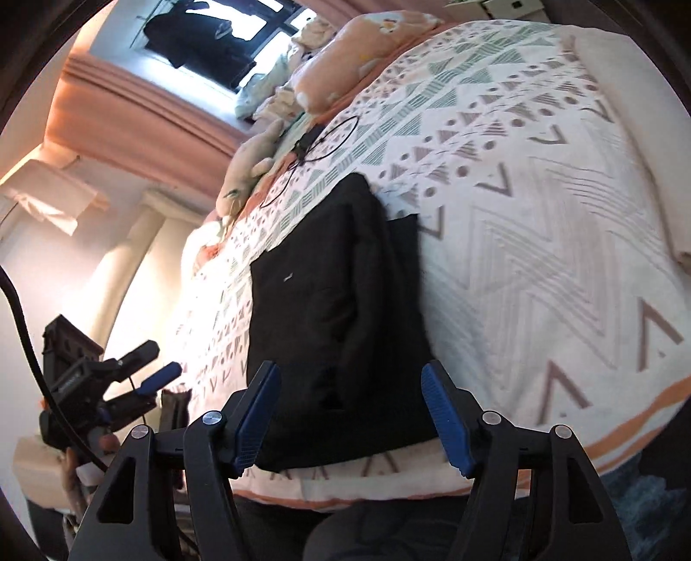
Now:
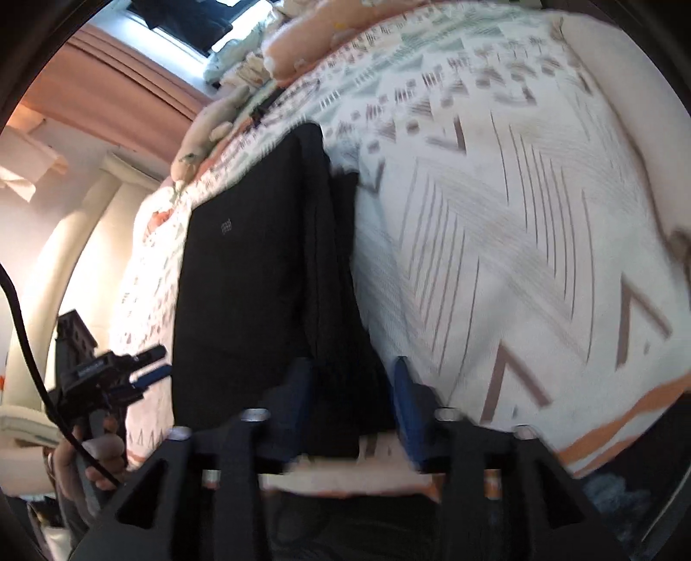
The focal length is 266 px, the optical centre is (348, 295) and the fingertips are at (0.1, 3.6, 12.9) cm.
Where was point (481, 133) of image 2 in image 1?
[522, 175]
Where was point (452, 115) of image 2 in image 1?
[496, 160]
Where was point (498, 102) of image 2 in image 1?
[534, 143]
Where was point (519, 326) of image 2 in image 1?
[563, 346]
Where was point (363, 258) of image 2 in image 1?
[436, 297]
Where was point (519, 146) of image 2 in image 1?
[555, 188]
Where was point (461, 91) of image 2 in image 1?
[499, 131]
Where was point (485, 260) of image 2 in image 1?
[536, 293]
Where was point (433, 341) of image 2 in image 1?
[501, 365]
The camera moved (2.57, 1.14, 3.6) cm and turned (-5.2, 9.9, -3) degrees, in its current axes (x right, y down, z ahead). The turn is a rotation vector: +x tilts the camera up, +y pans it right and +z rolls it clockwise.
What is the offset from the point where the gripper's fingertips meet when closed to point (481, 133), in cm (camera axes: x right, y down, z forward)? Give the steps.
Match in image 1: (522, 175)
Lens distortion: too large to triangulate
Estimated depth ≈ 15.9 cm
Right of the camera ≈ 10.3 cm
Down from the camera ≈ -12.6 cm
Offset = (right, down, depth) − fingertips = (10.3, -12.6, 15.9) − (0.1, 3.6, 12.9) = (10.2, -16.2, 3.0) cm
Between the fingers? no
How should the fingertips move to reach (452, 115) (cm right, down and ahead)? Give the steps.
Match in image 1: (496, 160)
Lens distortion: too large to triangulate
Estimated depth ≈ 18.2 cm
Right of the camera ≈ 9.2 cm
Down from the camera ≈ -15.9 cm
Offset = (right, down, depth) − fingertips = (9.2, -15.9, 18.2) − (0.1, 3.6, 12.9) = (9.1, -19.5, 5.3) cm
Between the fingers? no
